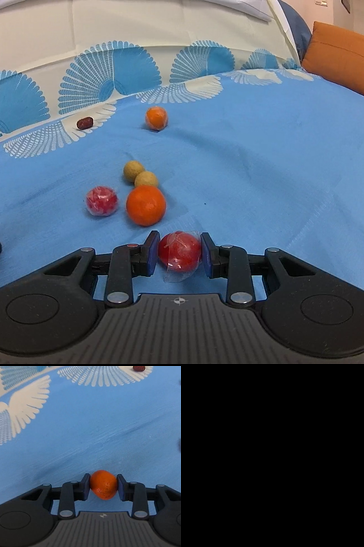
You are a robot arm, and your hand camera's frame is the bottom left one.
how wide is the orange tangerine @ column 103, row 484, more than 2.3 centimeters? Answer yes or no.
yes
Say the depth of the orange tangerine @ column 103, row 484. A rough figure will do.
13 centimeters
